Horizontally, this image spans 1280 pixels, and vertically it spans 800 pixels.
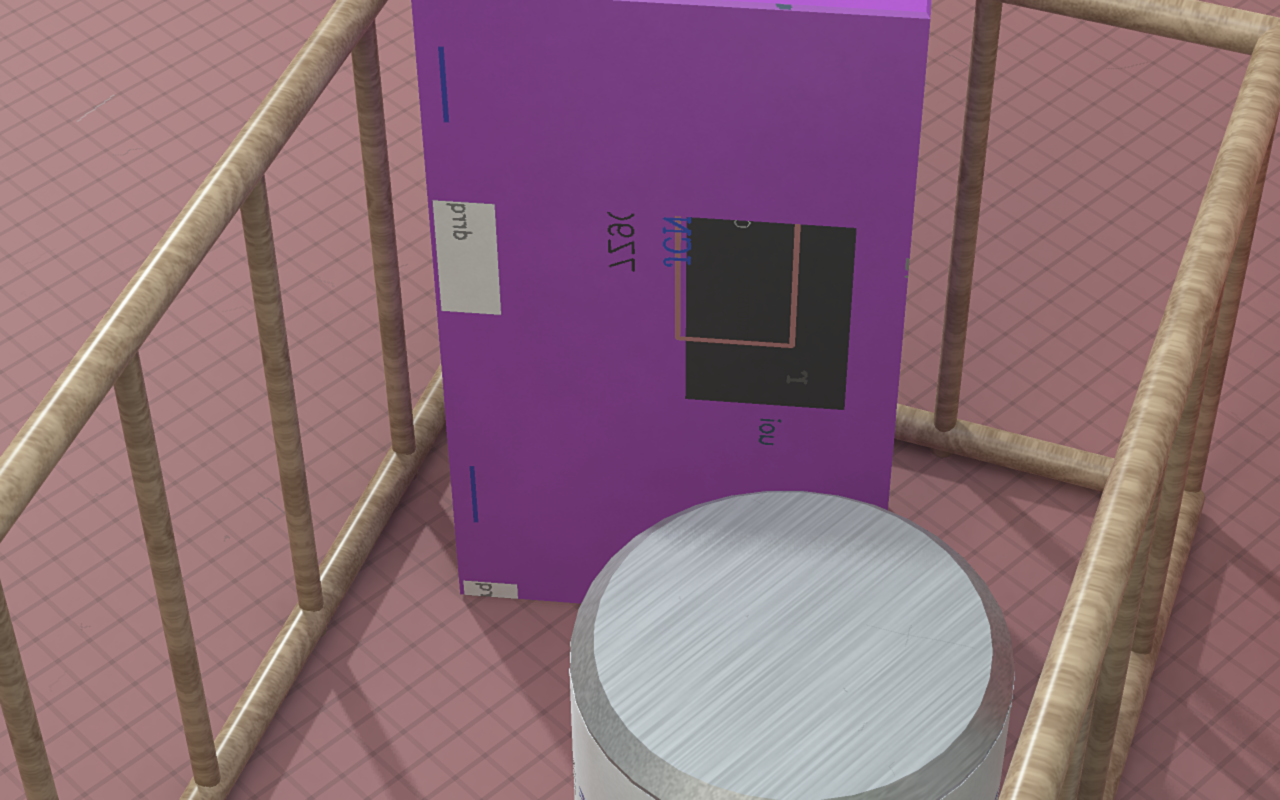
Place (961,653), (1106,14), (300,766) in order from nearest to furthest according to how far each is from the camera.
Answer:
1. (961,653)
2. (1106,14)
3. (300,766)

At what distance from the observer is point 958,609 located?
0.453m

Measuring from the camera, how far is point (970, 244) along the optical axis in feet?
1.909

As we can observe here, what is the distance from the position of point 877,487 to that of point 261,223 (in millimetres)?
141

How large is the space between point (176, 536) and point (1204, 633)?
0.230m

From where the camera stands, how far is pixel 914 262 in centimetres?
67.6

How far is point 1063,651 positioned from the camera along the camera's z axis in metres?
0.410

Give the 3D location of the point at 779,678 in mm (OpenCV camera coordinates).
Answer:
(23, 45, 443)

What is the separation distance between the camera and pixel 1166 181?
2.287ft

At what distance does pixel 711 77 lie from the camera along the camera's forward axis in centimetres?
48.9

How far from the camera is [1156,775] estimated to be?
0.565 m

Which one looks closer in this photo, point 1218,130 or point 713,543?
point 713,543

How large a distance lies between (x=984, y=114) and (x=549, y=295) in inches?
3.91

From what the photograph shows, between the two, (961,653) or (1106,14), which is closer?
(961,653)

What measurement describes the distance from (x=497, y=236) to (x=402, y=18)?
240mm

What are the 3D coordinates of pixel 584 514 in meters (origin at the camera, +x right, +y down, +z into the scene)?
(-0.012, 0.024, 0.577)

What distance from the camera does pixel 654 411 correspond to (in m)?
0.552

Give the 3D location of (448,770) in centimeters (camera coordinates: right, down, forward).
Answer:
(-4.0, 7.7, 56.7)

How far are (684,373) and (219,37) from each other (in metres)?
0.252

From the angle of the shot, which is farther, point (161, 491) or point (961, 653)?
point (161, 491)

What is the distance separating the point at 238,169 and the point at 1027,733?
0.182m

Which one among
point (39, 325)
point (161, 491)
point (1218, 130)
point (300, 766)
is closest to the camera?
point (161, 491)

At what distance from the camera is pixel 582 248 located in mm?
522
